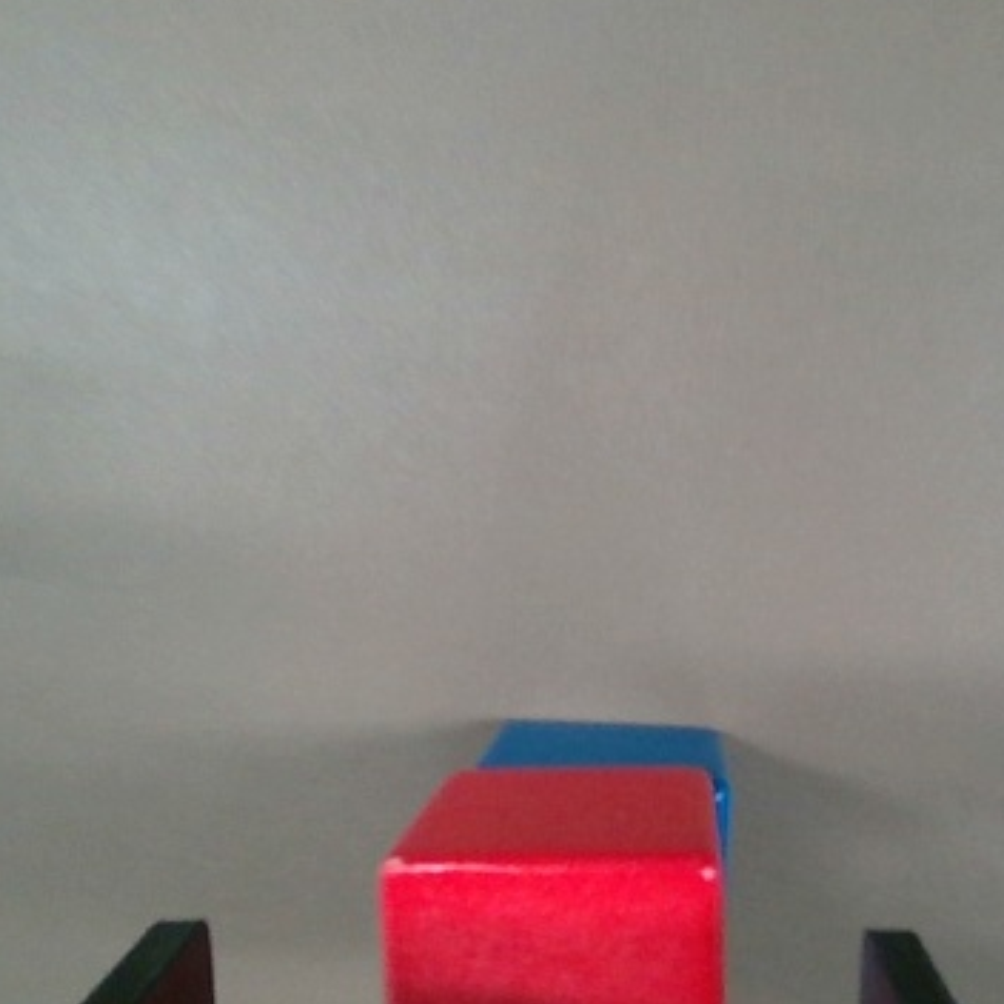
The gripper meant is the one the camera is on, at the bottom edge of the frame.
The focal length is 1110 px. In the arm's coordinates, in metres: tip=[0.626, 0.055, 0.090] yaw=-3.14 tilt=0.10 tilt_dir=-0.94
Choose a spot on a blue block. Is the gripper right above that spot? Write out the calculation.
Blue block: pixel (529, 743)
Going straight down, the gripper lands at: (548, 956)
Gap right in the image: about -0.012 m
Gap up in the image: about 0.016 m
Image right, in the arm's axes = (cos(yaw), sin(yaw)) = (cos(-3.14), sin(-3.14)) = (-1.000, -0.002)
Image up, in the arm's axes = (-sin(yaw), cos(yaw)) = (0.002, -1.000)
Move = gap right * image right + gap up * image up = -0.012 * (-1.000, -0.002) + 0.016 * (0.002, -1.000) = (0.012, -0.016) m
Target = tip + move = (0.626, 0.055) + (0.012, -0.016) = (0.638, 0.039) m
Distance to move = sqrt(0.012^2 + (-0.016)^2) = 0.02000 m
Lined up (within 0.02 m)? 0.02000 >= 0.02, so no
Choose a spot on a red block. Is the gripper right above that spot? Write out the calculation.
Red block: pixel (546, 894)
Going straight down, the gripper lands at: (548, 956)
Gap right in the image: about 0.001 m
Gap up in the image: about 0.012 m
Image right, in the arm's axes = (cos(yaw), sin(yaw)) = (cos(-3.14), sin(-3.14)) = (-1.000, -0.002)
Image up, in the arm's axes = (-sin(yaw), cos(yaw)) = (0.002, -1.000)
Move = gap right * image right + gap up * image up = 0.001 * (-1.000, -0.002) + 0.012 * (0.002, -1.000) = (-0.001, -0.012) m
Target = tip + move = (0.626, 0.055) + (-0.001, -0.012) = (0.625, 0.043) m
Distance to move = sqrt((-0.001)^2 + (-0.012)^2) = 0.012 m
Lined up (within 0.02 m)? 0.012 < 0.02, so yes
